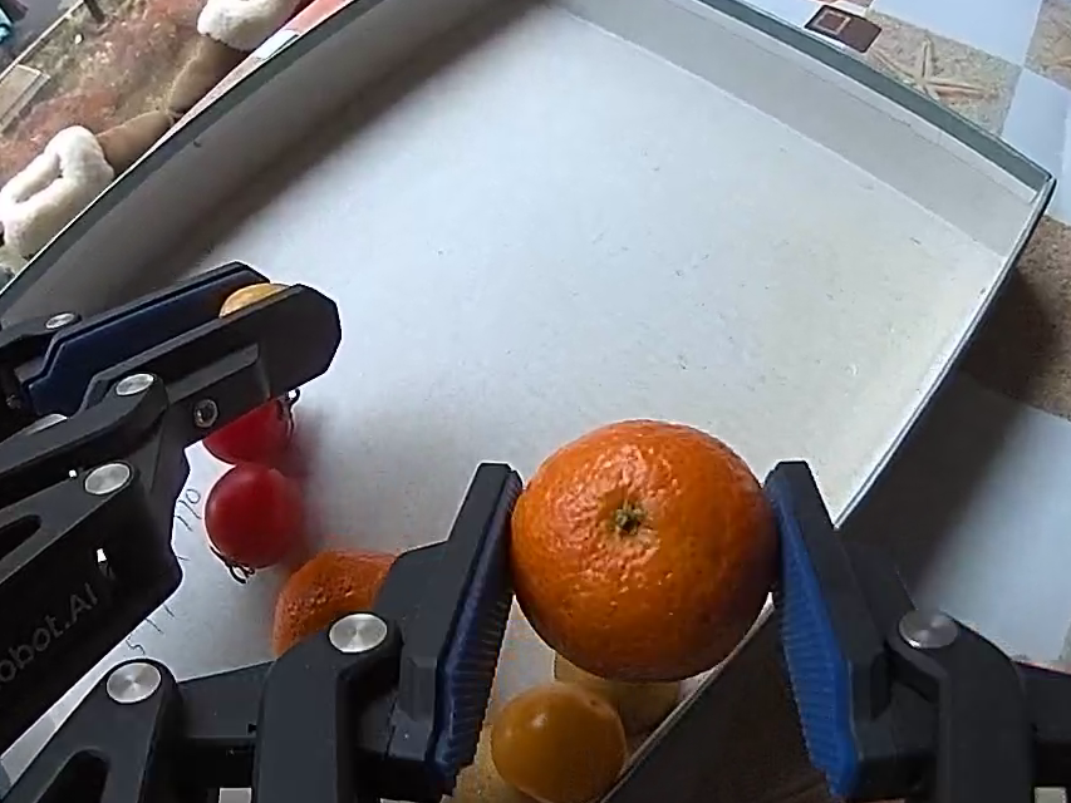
Which direction, right or left, must x grow across the image so that the red tomato near (256, 502) gets a smaller x than the large orange near (640, 531)? right
Reading the image from left to right, which do you come to first, the large orange near (640, 531) or the red tomato near (256, 502)? the red tomato
To make the large orange near (640, 531) as far from the camera as the red tomato near (256, 502), which way would the large orange near (640, 531) need to move, toward the camera or away from the camera? away from the camera
Suppose you list the objects from nearest to farthest relative to the camera. Is the large orange near (640, 531) listed earlier than the red tomato near (256, 502)? yes
